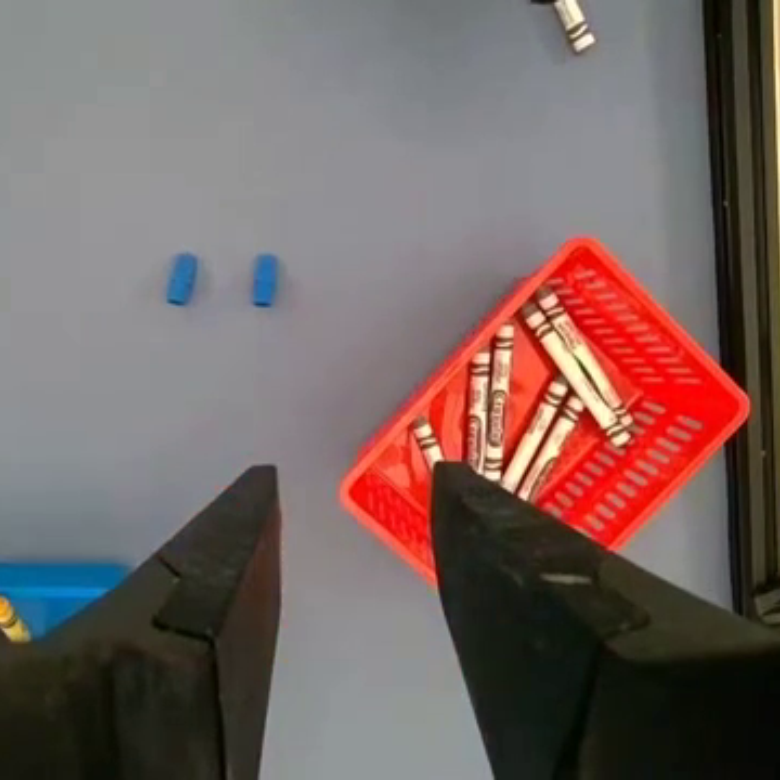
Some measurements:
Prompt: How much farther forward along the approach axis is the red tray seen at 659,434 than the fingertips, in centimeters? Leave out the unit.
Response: 20.9

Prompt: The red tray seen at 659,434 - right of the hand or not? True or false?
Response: True.

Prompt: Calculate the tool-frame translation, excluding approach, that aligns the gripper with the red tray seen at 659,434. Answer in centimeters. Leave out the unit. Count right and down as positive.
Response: 16.5, 8.3

